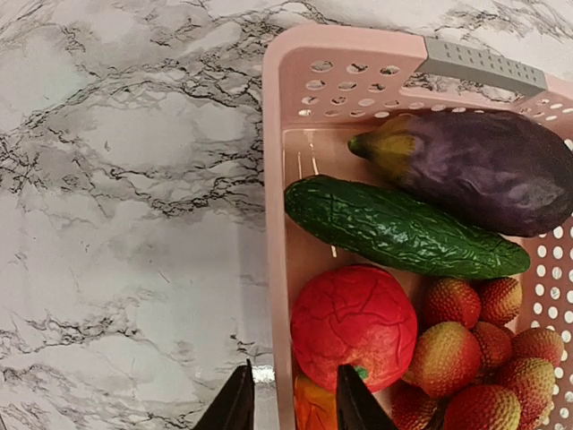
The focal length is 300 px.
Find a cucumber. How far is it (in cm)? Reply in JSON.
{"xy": [398, 232], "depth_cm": 13.9}
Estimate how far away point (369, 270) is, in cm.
14.6
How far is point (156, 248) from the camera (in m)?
0.17
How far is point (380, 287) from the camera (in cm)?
13.3
